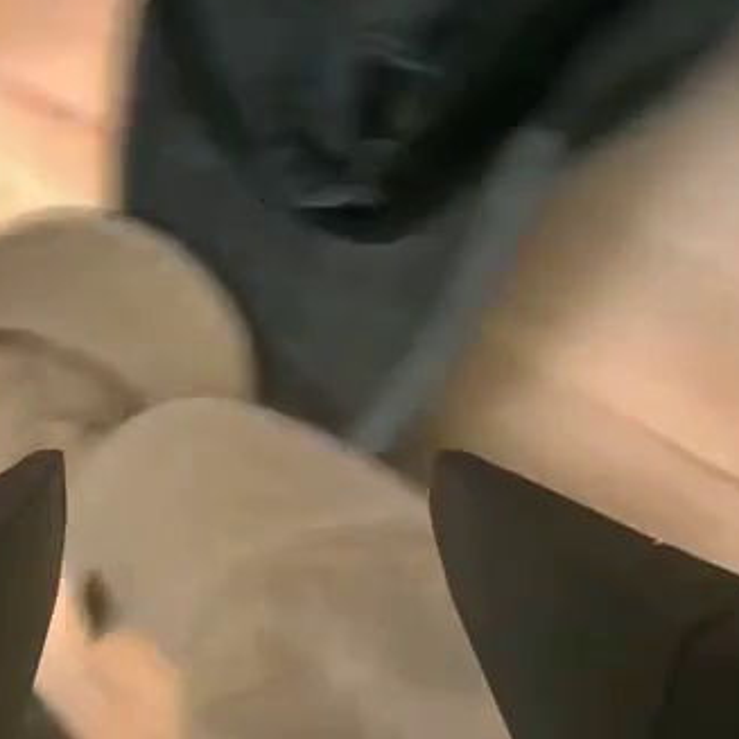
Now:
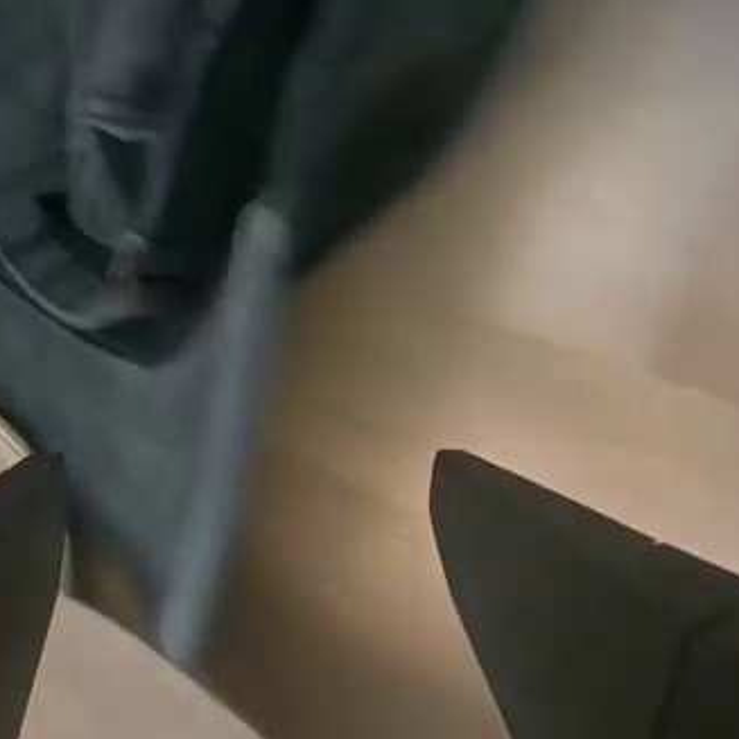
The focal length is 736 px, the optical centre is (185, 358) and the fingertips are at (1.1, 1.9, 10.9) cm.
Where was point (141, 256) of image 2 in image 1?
[396, 157]
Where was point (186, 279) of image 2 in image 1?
[418, 179]
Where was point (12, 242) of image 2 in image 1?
[264, 134]
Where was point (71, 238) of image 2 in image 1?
[308, 138]
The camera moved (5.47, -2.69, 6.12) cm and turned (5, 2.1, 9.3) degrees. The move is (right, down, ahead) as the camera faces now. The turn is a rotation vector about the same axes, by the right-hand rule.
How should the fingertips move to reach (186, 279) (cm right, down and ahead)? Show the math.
Match in image 1: (418, 179)
Lens distortion: small
Corrected for the turn = (418, 179) rotated by (-5, -2.1, -9.3) degrees = (359, 215)
Disparity in x = 359 - 186 = 173 px
Pixels from centre = 359 - 185 = 174 px
Depth = (focal length * move right - pixels from centre * move ahead) / disparity = (736 * 5.47 - 174 * 6.12) / 173 = (4025.92 - 1064.88) / 173 = 2961.04 / 173 = 17.1 cm
Right of the camera = (x - centre x) * depth / focal length = (186 - 185) * 17.1 / 736 = 0.0 cm
Down from the camera = (y - centre y) * depth / focal length = (279 - 358) * 17.1 / 736 = -1.8 cm
Offset = (right, down, depth) - fingertips = (0.0, -1.8, 17.1) - (1.1, 1.9, 10.9) = (-1.1, -3.7, 6.2) cm
Between the fingers? no
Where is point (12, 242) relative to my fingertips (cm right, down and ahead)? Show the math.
Match in image 1: (264, 134)
Lens distortion: small
Corrected for the turn = (264, 134) rotated by (-5, -2.1, -9.3) degrees = (204, 195)
Disparity in x = 204 - 12 = 192 px
Pixels from centre = 204 - 185 = 19 px
Depth = (focal length * move right - pixels from centre * move ahead) / disparity = (736 * 5.47 - 19 * 6.12) / 192 = (4025.92 - 116.28) / 192 = 3909.64 / 192 = 20.4 cm
Right of the camera = (x - centre x) * depth / focal length = (12 - 185) * 20.4 / 736 = -4.8 cm
Down from the camera = (y - centre y) * depth / focal length = (242 - 358) * 20.4 / 736 = -3.2 cm
Offset = (right, down, depth) - fingertips = (-4.8, -3.2, 20.4) - (1.1, 1.9, 10.9) = (-5.9, -5.1, 9.5) cm
Between the fingers? no
